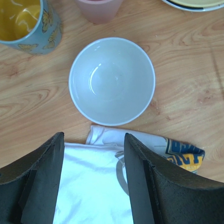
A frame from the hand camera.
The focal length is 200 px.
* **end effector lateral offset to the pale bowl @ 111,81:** right 2.6 cm
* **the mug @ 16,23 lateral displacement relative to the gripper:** left 13.1 cm
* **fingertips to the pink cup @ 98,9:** 16.3 cm
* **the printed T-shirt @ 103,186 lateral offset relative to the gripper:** right 1.5 cm
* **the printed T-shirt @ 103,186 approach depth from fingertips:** 4.4 cm
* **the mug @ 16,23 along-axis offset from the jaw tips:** 24.6 cm
